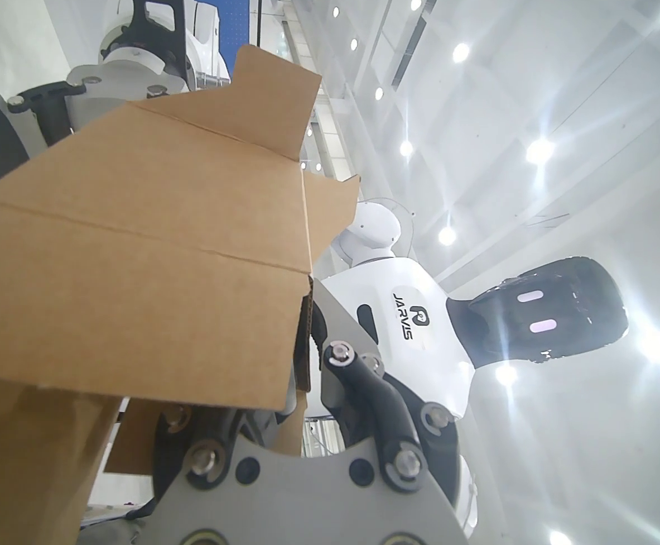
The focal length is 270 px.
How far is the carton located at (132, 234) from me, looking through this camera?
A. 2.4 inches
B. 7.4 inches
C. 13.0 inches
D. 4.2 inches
A
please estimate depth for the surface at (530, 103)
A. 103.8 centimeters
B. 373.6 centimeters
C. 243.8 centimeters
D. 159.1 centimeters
B
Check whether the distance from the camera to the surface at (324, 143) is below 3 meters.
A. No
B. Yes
A
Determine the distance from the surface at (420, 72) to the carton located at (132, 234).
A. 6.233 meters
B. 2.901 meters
A
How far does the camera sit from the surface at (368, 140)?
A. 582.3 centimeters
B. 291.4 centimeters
A
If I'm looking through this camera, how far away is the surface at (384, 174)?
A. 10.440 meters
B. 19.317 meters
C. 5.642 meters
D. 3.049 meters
C
